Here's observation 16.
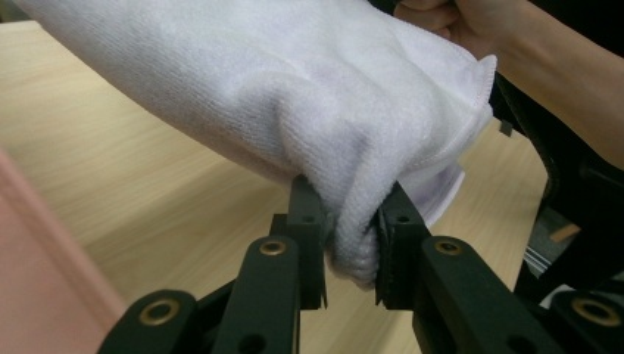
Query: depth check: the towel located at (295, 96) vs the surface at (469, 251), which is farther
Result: The towel located at (295, 96)
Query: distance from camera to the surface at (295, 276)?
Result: 61 mm
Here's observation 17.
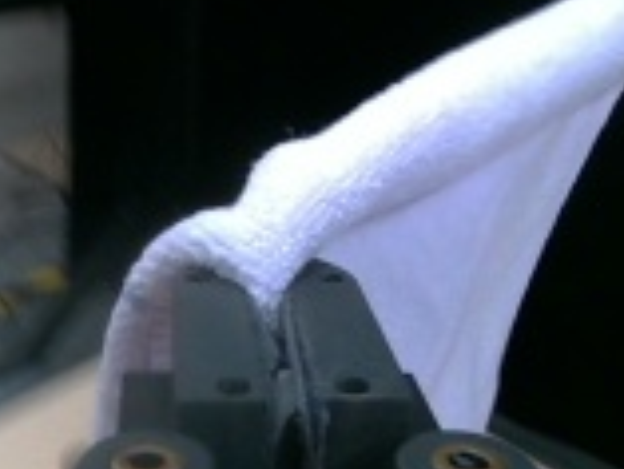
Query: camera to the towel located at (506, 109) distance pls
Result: 149 mm
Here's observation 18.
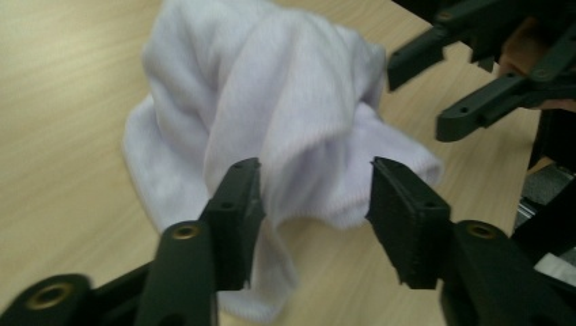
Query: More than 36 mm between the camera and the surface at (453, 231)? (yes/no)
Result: Yes
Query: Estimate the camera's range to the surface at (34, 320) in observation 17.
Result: 1563 mm
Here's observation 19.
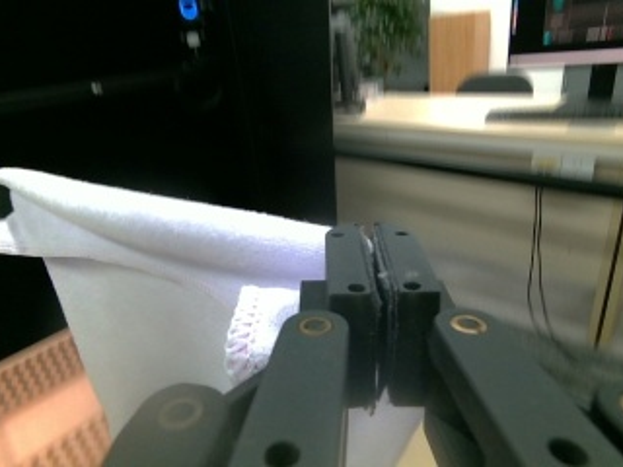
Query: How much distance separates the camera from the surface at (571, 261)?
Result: 1323 mm
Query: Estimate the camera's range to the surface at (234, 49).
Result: 1227 mm
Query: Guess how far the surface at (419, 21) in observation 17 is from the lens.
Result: 1070 mm
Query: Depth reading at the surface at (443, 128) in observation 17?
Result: 138 mm
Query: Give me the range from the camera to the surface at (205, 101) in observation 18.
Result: 185 mm
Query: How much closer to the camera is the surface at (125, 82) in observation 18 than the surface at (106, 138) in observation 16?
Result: 55 mm
